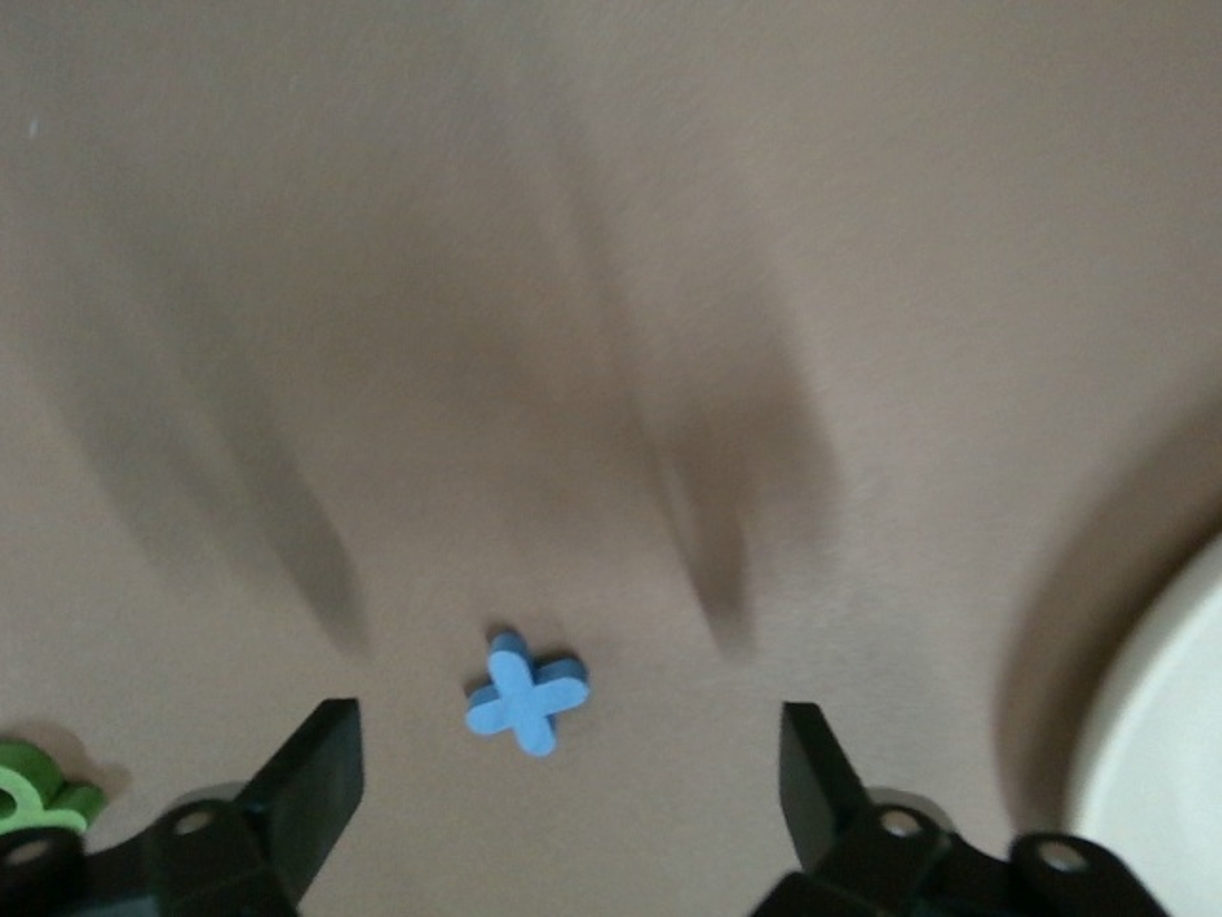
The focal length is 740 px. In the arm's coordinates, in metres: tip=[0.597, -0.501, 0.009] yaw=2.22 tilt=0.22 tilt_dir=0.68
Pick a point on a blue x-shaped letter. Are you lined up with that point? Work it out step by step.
Blue x-shaped letter: at (527, 698)
Going straight down, the gripper lands at: (574, 704)
Gap right in the image ~ -0.009 m
Gap up in the image ~ 0.008 m
Image right, in the arm's axes = (cos(yaw), sin(yaw)) = (cos(2.22), sin(2.22)) = (-0.605, 0.797)
Image up, in the arm's axes = (-sin(yaw), cos(yaw)) = (-0.797, -0.605)
Move = gap right * image right + gap up * image up = -0.009 * (-0.605, 0.797) + 0.008 * (-0.797, -0.605) = (-0.001, -0.012) m
Target = tip + move = (0.597, -0.501) + (-0.001, -0.012) = (0.596, -0.513) m
Distance to move = sqrt((-0.001)**2 + (-0.012)**2) = 0.012 m
Lined up (within 0.02 m)? 0.012 < 0.02, so yes
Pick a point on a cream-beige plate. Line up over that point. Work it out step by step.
Cream-beige plate: at (1169, 765)
Going straight down, the gripper lands at: (574, 704)
Gap right in the image ~ 0.139 m
Gap up in the image ~ -0.012 m
Image right, in the arm's axes = (cos(yaw), sin(yaw)) = (cos(2.22), sin(2.22)) = (-0.605, 0.797)
Image up, in the arm's axes = (-sin(yaw), cos(yaw)) = (-0.797, -0.605)
Move = gap right * image right + gap up * image up = 0.139 * (-0.605, 0.797) + (-0.012) * (-0.797, -0.605) = (-0.075, 0.118) m
Target = tip + move = (0.597, -0.501) + (-0.075, 0.118) = (0.522, -0.383) m
Distance to move = sqrt((-0.075)**2 + 0.118**2) = 0.140 m
Already lined up (within 0.02 m)? 0.140 >= 0.02, so no
